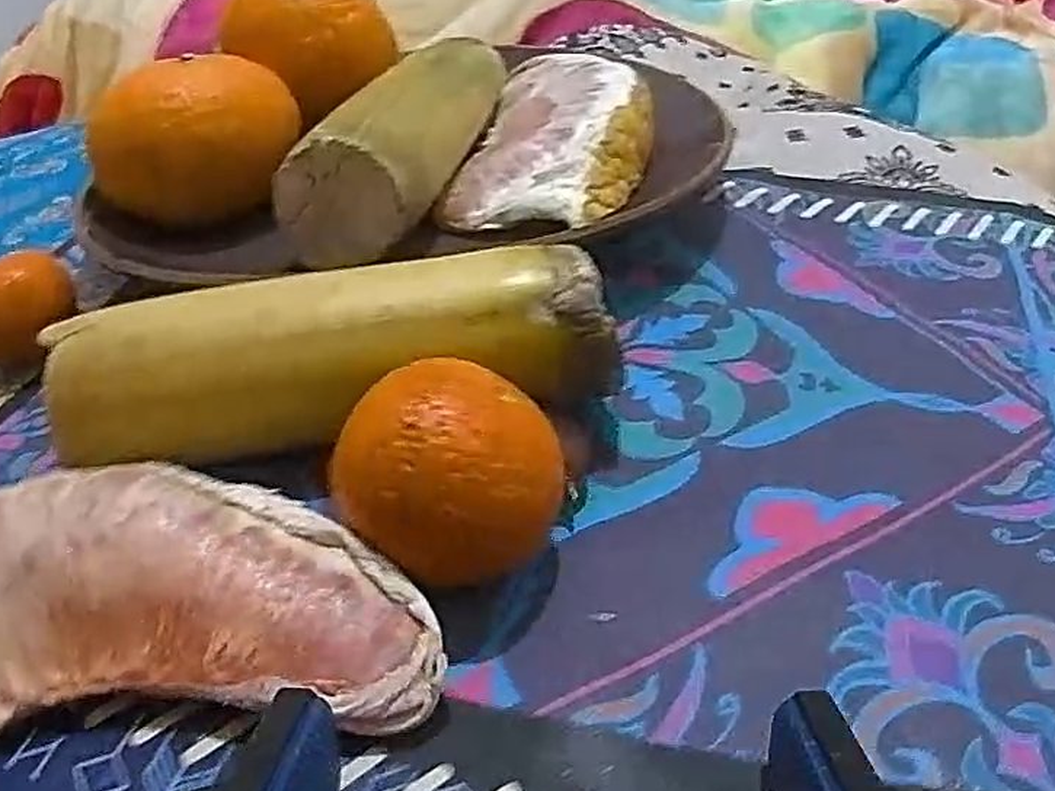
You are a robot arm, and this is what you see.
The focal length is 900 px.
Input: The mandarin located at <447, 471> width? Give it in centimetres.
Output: Approximately 3.6 cm.
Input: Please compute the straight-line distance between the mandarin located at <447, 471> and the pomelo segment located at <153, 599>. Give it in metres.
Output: Approximately 0.048 m.
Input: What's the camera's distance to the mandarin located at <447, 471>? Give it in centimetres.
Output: Approximately 13.0 cm.
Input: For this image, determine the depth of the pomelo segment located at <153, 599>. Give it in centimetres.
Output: Approximately 12.5 cm.
